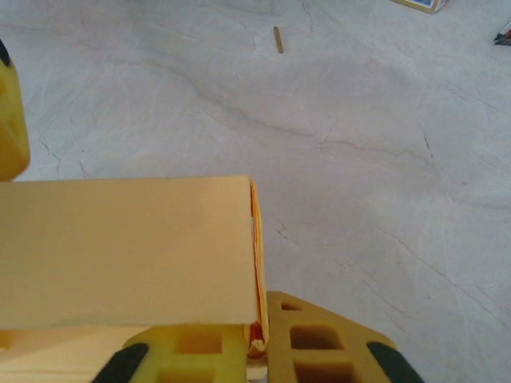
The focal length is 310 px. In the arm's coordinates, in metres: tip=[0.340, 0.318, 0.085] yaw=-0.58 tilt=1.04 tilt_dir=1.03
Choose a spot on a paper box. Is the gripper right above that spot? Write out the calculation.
Paper box: pixel (128, 247)
Going straight down, the gripper lands at: (256, 310)
Gap right in the picture: about -0.029 m
Gap up in the picture: about 0.008 m
Picture right, in the arm's axes = (cos(yaw), sin(yaw)) = (cos(-0.58), sin(-0.58)) = (0.836, -0.548)
Picture up, in the arm's axes = (-sin(yaw), cos(yaw)) = (0.548, 0.836)
Move = gap right * picture right + gap up * picture up = -0.029 * (0.836, -0.548) + 0.008 * (0.548, 0.836) = (-0.020, 0.023) m
Target = tip + move = (0.340, 0.318) + (-0.020, 0.023) = (0.320, 0.341) m
Distance to move = sqrt((-0.020)^2 + 0.023^2) = 0.030 m
Lined up (within 0.02 m)? 0.030 >= 0.02, so no
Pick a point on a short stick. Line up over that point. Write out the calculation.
Short stick: pixel (278, 39)
Going straight down, the gripper lands at: (256, 310)
Gap right in the picture: about 0.017 m
Gap up in the picture: about 0.246 m
Picture right, in the arm's axes = (cos(yaw), sin(yaw)) = (cos(-0.58), sin(-0.58)) = (0.836, -0.548)
Picture up, in the arm's axes = (-sin(yaw), cos(yaw)) = (0.548, 0.836)
Move = gap right * picture right + gap up * picture up = 0.017 * (0.836, -0.548) + 0.246 * (0.548, 0.836) = (0.149, 0.196) m
Target = tip + move = (0.340, 0.318) + (0.149, 0.196) = (0.489, 0.514) m
Distance to move = sqrt(0.149^2 + 0.196^2) = 0.246 m
Lined up before moving (within 0.02 m)? 0.246 >= 0.02, so no
